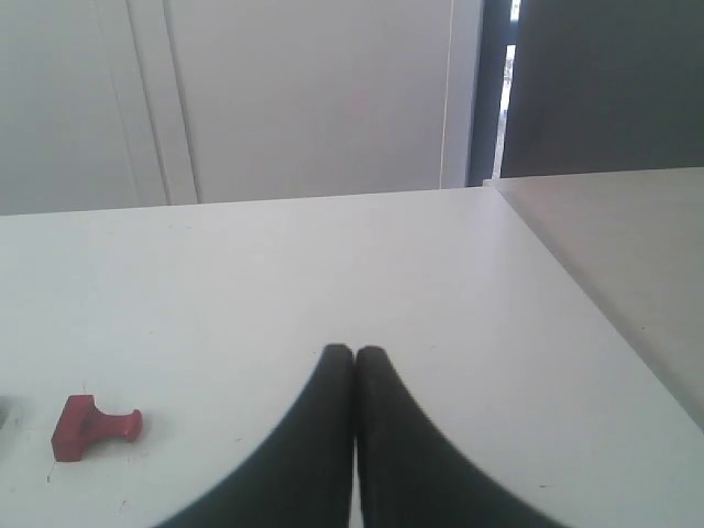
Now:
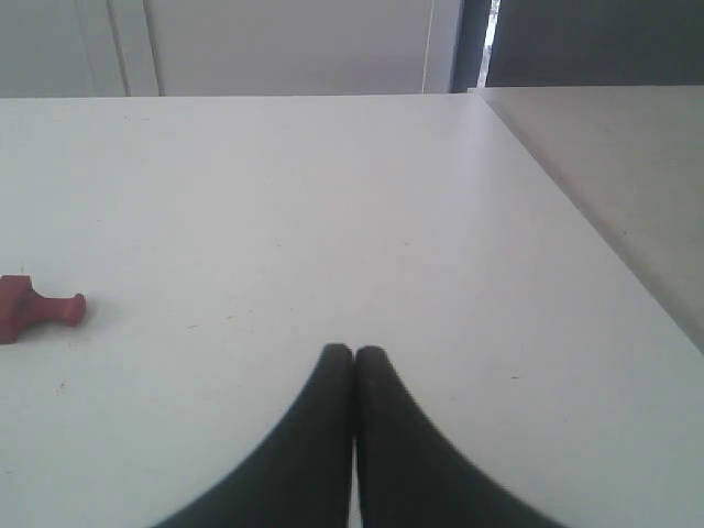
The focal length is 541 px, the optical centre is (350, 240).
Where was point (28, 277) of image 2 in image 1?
[91, 396]
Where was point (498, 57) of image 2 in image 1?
[511, 149]
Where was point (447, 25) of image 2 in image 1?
[460, 123]
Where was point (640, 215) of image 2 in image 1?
[657, 308]
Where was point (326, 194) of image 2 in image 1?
[355, 298]
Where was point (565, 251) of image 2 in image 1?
[586, 350]
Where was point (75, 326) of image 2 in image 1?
[133, 441]
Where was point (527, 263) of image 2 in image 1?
[550, 364]
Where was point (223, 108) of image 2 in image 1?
[258, 215]
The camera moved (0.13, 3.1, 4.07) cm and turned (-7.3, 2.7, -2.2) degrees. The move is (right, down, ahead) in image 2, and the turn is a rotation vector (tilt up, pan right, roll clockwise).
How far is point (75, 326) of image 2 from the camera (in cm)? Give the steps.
Match in image 1: (133, 441)
Lens distortion: small
With the camera's turn undone = (133, 441) rotated by (7.3, -2.7, 2.2) degrees = (105, 360)
Disparity in y = 360 − 326 = 34 px
Pixels from centre = 360 − 240 = 120 px
Depth = (focal length × move down − pixels from centre × move ahead) / disparity = (541 × 3.1 − 120 × 4.07) / 34 = (1677.1 − 488.4) / 34 = 1188.7 / 34 = 35.0 cm
